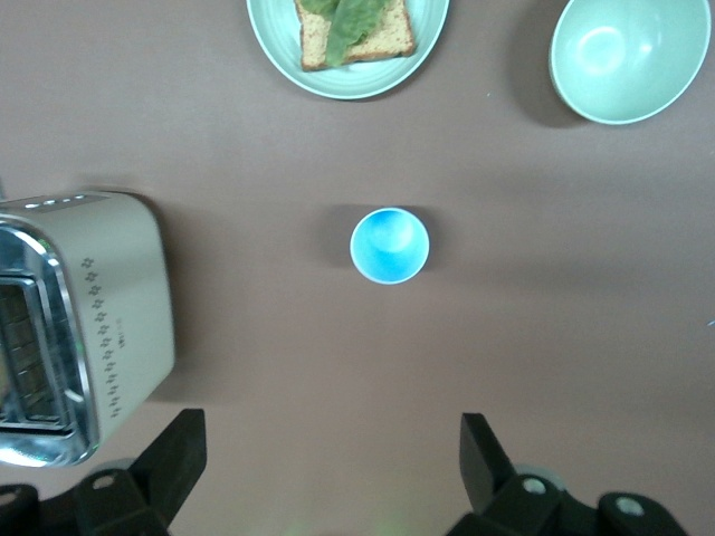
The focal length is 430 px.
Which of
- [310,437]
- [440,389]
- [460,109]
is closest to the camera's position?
[460,109]

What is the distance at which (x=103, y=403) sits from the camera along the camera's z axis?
414mm

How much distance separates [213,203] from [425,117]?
26.2 cm

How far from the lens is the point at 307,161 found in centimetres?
49.0

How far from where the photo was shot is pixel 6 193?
526mm

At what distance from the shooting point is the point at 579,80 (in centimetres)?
42.9

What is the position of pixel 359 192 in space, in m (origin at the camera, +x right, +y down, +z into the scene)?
(-0.002, -0.092, 0.497)

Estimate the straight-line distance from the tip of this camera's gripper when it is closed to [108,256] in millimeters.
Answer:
353

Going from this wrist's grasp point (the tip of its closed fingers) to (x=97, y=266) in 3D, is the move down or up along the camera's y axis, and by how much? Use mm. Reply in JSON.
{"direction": "up", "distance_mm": 68}

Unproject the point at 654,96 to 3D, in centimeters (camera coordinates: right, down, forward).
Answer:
(28.1, -16.9, 41.1)

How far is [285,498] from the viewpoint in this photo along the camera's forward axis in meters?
0.636

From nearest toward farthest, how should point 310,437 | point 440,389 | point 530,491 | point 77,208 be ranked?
1. point 530,491
2. point 77,208
3. point 440,389
4. point 310,437

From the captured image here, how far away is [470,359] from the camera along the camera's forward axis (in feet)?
1.796

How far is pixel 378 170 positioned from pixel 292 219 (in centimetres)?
11.6

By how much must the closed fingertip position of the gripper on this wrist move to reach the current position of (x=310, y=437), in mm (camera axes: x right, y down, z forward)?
(-61, 166, 436)

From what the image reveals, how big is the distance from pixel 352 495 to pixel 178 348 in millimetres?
324

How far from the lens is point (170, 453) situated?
0.405 ft

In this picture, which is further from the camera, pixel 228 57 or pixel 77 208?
pixel 228 57

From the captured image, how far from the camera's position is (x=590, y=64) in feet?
1.410

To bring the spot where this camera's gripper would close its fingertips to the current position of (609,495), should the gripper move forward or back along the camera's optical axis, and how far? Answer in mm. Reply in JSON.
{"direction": "back", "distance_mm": 64}

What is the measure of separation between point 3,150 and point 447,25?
0.528 m

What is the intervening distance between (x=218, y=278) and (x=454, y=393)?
336 millimetres

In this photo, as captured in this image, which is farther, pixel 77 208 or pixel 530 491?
pixel 77 208

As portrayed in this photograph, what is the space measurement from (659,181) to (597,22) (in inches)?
7.09

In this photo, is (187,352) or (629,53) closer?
(629,53)

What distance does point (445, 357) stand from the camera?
550mm

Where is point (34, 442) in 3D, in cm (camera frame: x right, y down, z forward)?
(-31.3, 16.3, 41.1)
